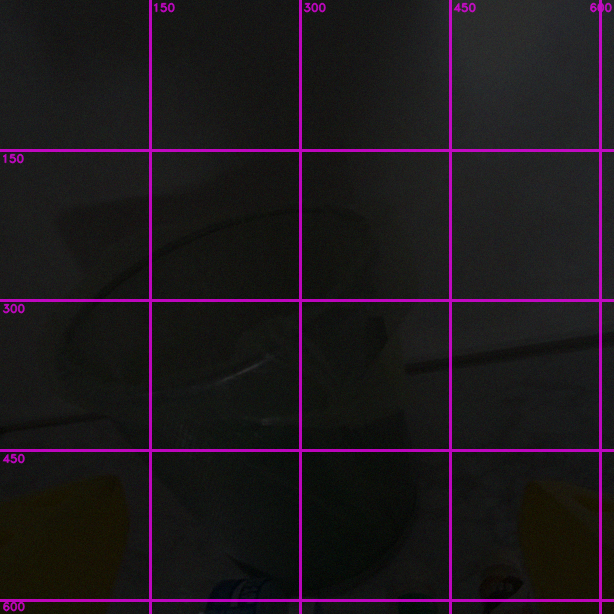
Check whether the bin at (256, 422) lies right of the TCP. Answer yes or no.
No.
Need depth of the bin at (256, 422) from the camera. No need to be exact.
The camera is 312 millimetres from the bin at (256, 422).
